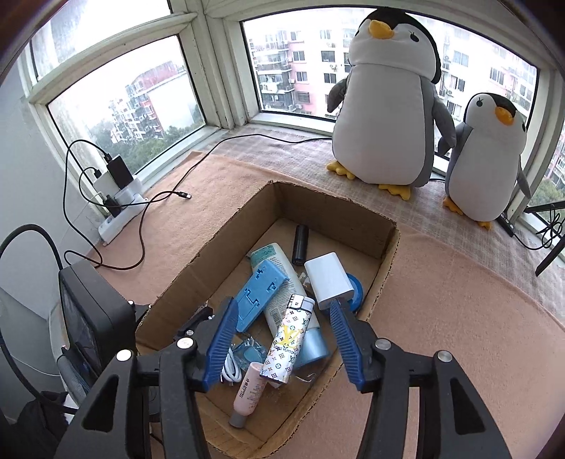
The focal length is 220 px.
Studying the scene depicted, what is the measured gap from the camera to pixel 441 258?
237 millimetres

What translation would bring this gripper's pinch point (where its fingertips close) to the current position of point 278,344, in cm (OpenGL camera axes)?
(-0.5, -4.5, -3.8)

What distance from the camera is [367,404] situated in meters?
0.161

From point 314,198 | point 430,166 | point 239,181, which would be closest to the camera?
point 314,198

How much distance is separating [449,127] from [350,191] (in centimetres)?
19.8

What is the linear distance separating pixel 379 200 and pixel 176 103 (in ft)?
1.760

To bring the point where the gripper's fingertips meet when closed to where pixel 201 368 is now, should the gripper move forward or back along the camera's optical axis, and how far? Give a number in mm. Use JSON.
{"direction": "back", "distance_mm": 64}

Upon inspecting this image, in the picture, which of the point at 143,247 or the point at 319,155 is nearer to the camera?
the point at 143,247

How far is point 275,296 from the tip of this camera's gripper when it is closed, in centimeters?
8.4

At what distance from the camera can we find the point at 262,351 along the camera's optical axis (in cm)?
19.1

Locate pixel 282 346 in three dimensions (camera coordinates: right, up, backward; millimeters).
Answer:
(-1, -83, -165)

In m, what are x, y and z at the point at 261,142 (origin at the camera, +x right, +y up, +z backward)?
(-0.050, 0.240, -0.467)

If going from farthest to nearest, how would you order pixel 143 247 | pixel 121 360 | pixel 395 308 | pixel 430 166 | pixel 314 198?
pixel 143 247
pixel 430 166
pixel 314 198
pixel 395 308
pixel 121 360

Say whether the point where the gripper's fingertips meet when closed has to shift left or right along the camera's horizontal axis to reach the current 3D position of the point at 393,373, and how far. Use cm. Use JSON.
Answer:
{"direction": "right", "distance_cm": 3.6}

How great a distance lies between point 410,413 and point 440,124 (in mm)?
367

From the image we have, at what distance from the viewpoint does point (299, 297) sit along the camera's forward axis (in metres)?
0.195

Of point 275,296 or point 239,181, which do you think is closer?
point 275,296

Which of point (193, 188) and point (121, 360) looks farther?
point (193, 188)

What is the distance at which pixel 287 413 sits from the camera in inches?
6.37

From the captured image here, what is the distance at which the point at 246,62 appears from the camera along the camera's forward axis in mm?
408

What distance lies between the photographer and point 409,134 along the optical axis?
0.789 ft

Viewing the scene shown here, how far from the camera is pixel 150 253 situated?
0.314 m

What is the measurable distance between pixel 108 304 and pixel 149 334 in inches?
4.71

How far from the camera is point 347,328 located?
3.42 inches

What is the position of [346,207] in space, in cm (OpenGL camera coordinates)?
(6.9, 4.1, -23.2)

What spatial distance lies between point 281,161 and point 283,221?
16.7 cm

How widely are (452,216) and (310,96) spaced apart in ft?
1.312
